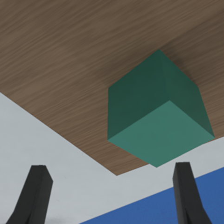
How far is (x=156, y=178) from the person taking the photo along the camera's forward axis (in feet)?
1.080

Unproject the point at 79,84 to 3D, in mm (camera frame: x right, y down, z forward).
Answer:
(-26, -22, 213)

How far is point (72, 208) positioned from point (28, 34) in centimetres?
28.6

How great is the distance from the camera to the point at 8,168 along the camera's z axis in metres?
0.308

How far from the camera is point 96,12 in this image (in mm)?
169

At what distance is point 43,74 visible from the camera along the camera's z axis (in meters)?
0.206

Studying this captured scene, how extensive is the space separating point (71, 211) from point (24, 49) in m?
0.284

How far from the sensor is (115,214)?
2.684m

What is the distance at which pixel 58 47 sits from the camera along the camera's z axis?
0.619ft

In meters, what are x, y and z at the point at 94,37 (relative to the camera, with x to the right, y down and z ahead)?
(-0.011, -0.051, 0.182)

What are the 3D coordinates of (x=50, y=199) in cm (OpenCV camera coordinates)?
(-8.3, 12.0, 36.9)

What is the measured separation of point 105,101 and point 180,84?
0.233 feet

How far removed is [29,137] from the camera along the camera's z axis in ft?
0.873

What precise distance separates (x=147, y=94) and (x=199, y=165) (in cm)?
17.6

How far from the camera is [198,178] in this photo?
7.132 ft

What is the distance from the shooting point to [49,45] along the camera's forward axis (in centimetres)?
18.8
